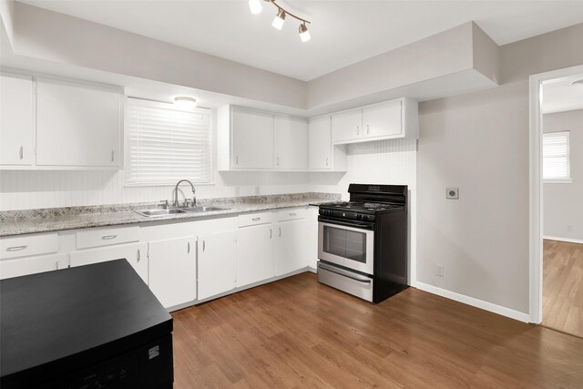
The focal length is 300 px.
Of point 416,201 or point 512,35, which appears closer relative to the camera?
point 512,35

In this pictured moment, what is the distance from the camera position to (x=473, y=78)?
8.70 feet

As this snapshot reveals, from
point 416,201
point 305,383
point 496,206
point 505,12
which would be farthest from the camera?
point 416,201

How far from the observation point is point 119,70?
2.50 metres

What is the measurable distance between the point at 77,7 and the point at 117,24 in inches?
10.8

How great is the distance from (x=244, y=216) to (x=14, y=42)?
7.49 ft

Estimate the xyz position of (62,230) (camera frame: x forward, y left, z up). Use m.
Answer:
(2.29, 1.73, -0.27)

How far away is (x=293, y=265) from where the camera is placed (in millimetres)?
3871

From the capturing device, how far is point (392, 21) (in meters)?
2.42

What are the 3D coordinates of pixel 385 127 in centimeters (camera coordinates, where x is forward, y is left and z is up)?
(335, -104, 74)

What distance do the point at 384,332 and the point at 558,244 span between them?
4.93 metres

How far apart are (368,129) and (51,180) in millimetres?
3210

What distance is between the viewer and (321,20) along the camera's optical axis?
2.43 m

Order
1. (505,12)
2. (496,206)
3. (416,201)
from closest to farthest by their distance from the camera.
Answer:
1. (505,12)
2. (496,206)
3. (416,201)

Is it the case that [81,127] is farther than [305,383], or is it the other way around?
[81,127]

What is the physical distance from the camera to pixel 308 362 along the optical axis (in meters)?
2.15

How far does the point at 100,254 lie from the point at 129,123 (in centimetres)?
143

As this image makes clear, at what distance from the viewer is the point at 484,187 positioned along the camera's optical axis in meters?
2.96

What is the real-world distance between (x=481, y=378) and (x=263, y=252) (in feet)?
7.47

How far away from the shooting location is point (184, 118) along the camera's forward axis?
3.57 meters

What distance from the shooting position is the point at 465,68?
2428 mm

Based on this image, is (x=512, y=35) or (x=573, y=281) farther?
(x=573, y=281)

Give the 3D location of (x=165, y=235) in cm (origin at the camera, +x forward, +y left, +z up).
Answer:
(280, 116, -38)
